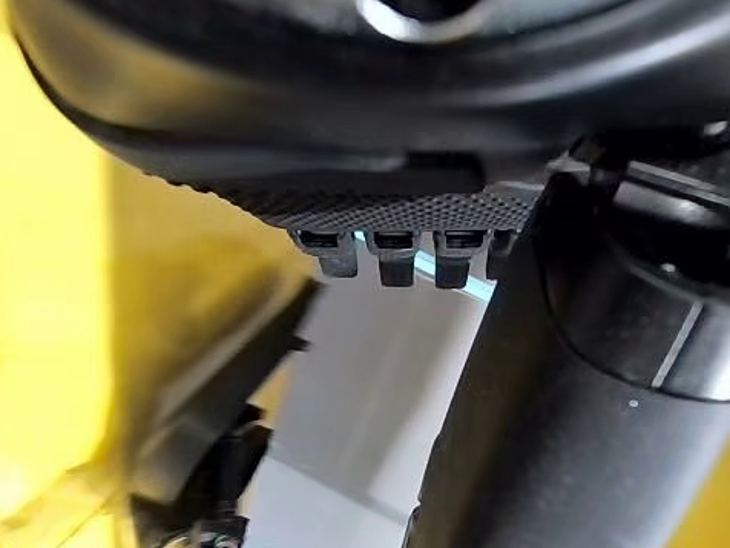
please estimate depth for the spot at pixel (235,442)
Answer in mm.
About 411 millimetres.
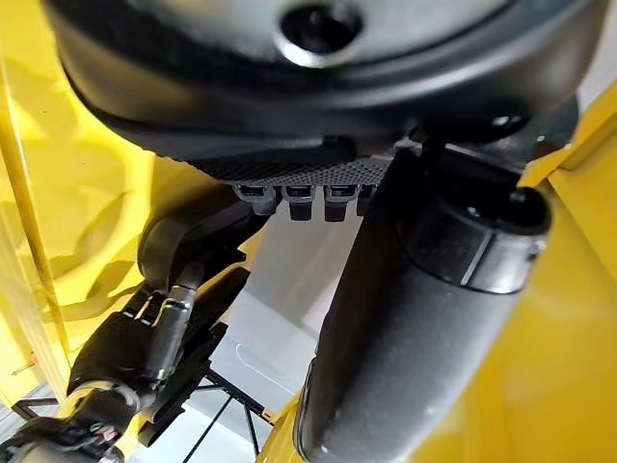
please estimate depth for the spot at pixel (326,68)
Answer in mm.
About 48 millimetres.
